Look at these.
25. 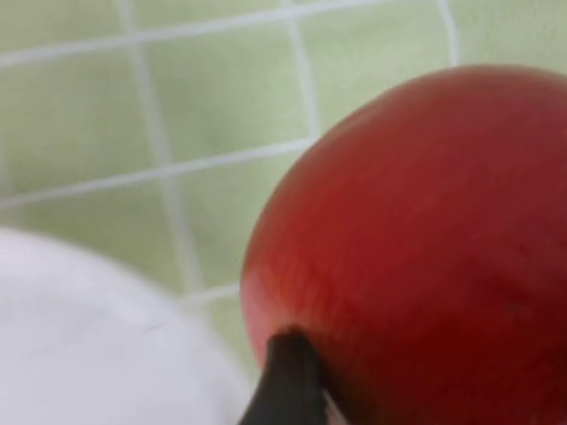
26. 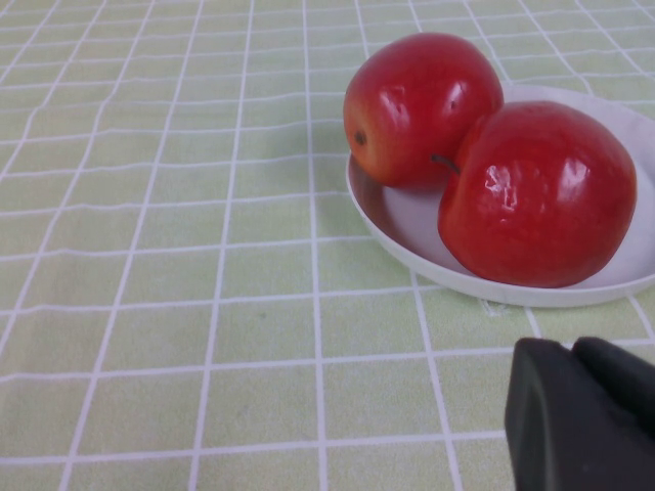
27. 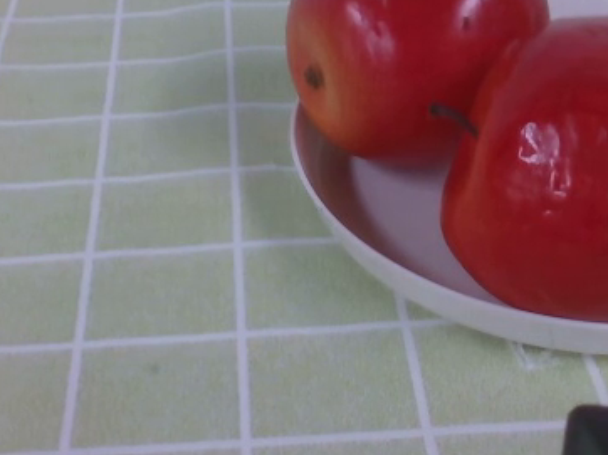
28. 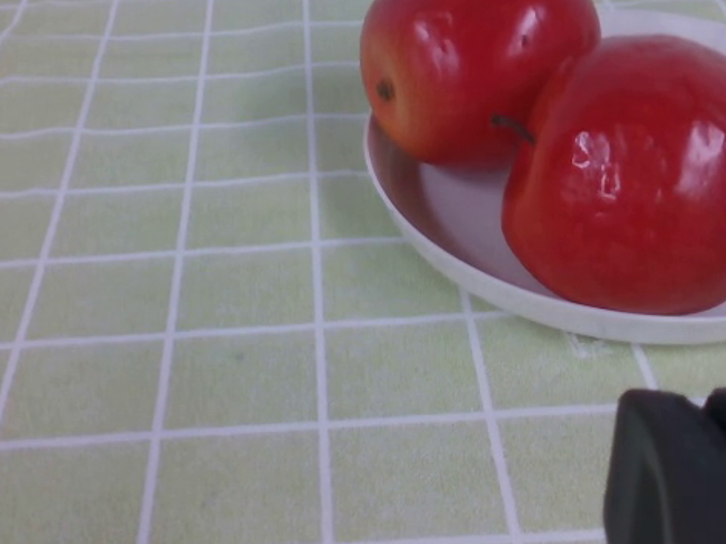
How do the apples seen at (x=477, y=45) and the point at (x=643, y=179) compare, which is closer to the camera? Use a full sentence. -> Between the apples seen at (x=477, y=45) and the point at (x=643, y=179), the one that comes first in depth is the point at (x=643, y=179).
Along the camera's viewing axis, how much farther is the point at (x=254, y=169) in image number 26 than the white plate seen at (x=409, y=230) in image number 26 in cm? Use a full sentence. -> The point at (x=254, y=169) in image number 26 sits deeper in the scene than the white plate seen at (x=409, y=230) in image number 26, by 5.5 cm.
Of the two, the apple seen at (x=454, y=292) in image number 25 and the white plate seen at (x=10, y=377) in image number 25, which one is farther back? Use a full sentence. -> Of the pair the apple seen at (x=454, y=292) in image number 25 and the white plate seen at (x=10, y=377) in image number 25, the one farther out is the white plate.
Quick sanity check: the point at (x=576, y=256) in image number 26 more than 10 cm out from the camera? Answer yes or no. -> yes
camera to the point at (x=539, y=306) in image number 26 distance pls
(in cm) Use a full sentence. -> The range from the camera to the point at (x=539, y=306) in image number 26 is 27.4 cm.
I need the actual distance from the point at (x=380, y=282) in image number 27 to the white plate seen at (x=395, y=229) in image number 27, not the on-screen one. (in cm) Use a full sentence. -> A string stretched from the point at (x=380, y=282) in image number 27 to the white plate seen at (x=395, y=229) in image number 27 would measure 2.4 cm.
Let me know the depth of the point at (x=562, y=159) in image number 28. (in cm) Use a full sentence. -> The estimated depth of the point at (x=562, y=159) in image number 28 from the camera is 25.7 cm.
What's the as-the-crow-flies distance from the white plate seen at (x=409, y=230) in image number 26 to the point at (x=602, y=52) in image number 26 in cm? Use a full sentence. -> From the white plate seen at (x=409, y=230) in image number 26 to the point at (x=602, y=52) in image number 26 it is 25.9 cm.
